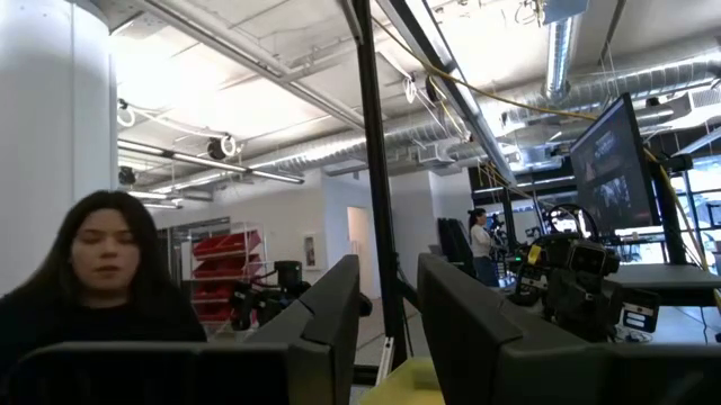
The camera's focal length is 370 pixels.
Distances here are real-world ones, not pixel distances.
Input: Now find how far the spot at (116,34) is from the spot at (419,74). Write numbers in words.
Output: two hundred fifty-five centimetres
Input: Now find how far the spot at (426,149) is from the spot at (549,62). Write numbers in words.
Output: two hundred seventeen centimetres
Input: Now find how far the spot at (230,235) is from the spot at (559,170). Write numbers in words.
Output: four hundred ninety-eight centimetres
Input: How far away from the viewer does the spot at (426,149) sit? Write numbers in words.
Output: five hundred twenty-one centimetres
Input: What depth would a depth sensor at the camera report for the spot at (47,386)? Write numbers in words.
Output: four centimetres
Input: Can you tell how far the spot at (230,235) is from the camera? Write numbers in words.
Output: five hundred sixty-nine centimetres
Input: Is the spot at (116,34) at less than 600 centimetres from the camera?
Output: yes
